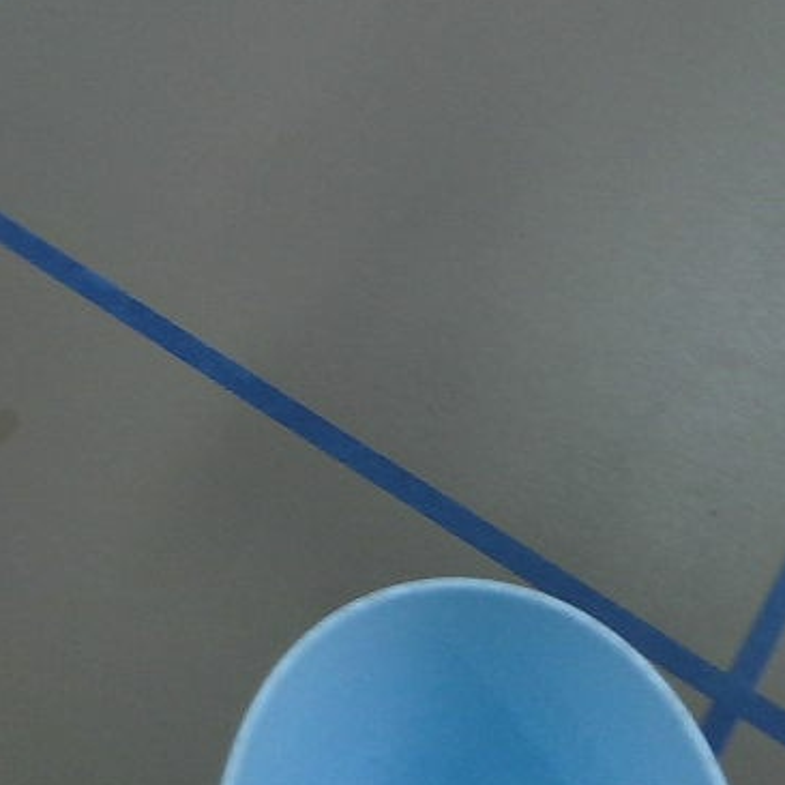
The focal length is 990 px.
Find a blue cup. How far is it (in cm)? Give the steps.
Location: (485, 685)
Edge pixels: (241, 729), (698, 729)
Apparent size = 698 - 241 = 457 px
True size ≈ 6.7 cm
Distance = focal length × true size / apparent size = 990 × 6.7 / 457 = 14.5 cm
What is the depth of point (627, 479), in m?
0.35
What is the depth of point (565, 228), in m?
0.39
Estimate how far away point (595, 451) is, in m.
0.35
